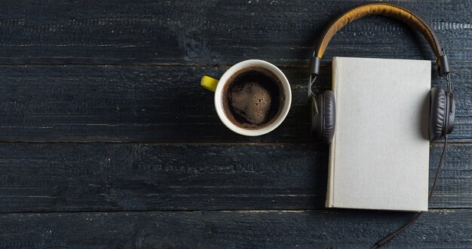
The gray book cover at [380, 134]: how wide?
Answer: ~12.4 centimeters
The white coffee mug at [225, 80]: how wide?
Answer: ~9.8 centimeters
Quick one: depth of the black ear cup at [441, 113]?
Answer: ~87.2 centimeters
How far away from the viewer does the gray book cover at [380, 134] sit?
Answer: ~90.3 centimeters
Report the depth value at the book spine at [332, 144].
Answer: ~90.5 centimeters
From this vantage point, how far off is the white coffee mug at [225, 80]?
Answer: ~86.5 centimeters
